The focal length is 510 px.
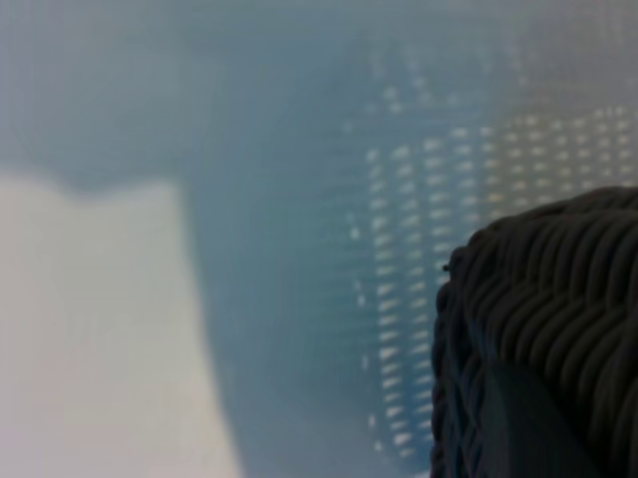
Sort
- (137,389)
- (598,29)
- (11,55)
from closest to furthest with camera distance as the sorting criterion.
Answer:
(11,55) < (137,389) < (598,29)

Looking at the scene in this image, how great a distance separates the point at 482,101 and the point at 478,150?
0.054ft

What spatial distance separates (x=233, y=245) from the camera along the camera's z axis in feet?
0.490

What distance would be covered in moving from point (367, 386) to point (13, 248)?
115mm

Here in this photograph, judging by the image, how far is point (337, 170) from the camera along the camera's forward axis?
0.515ft

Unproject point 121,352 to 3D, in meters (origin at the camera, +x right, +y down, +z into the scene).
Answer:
(-0.056, 0.035, 0.142)

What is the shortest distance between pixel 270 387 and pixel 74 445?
0.056m

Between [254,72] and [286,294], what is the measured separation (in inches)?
2.59

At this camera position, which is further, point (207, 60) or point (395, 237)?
point (395, 237)

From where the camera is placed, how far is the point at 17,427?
13.4 cm

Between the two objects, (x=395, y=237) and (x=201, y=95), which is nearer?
(x=201, y=95)

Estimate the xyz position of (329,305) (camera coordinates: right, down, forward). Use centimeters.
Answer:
(0.1, 2.5, 16.5)

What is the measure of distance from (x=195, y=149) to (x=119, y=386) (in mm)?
70

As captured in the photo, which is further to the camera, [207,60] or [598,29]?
[598,29]

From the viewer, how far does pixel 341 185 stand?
158mm

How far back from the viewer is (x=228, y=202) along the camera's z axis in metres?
0.146

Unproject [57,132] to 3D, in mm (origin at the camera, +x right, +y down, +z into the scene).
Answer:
(-66, -23, 127)

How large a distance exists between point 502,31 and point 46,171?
0.142 meters

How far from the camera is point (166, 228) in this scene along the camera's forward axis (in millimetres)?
141

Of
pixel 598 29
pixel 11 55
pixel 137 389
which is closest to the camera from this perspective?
pixel 11 55

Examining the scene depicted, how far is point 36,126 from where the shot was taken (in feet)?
0.409

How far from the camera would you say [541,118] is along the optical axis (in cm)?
18.2

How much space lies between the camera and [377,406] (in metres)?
0.180
